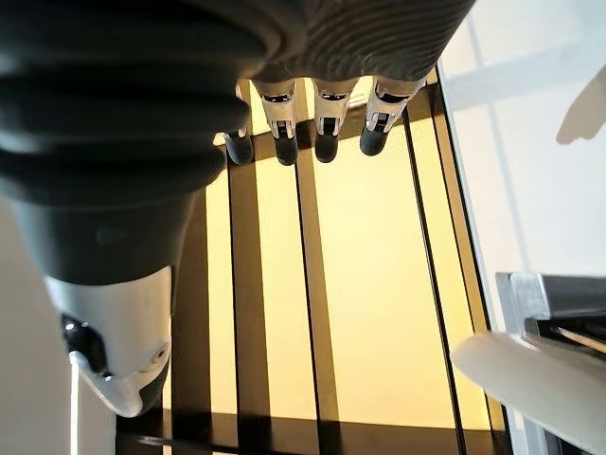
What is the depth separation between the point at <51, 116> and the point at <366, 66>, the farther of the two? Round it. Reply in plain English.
The camera's distance to the point at <366, 66> is greater than its distance to the point at <51, 116> by 3 centimeters.
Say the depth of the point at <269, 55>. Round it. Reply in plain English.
From the lens, the point at <269, 55> is about 6 centimeters away.
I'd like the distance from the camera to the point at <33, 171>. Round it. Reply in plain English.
The range from the camera to the point at <33, 171> is 5 centimeters.
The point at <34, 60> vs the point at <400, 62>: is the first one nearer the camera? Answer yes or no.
Yes
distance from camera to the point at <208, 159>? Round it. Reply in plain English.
The range from the camera to the point at <208, 159> is 7 centimeters.
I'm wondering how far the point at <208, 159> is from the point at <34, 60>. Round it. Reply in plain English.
Straight-line distance, the point at <34, 60> to the point at <208, 159>: 3 centimeters.
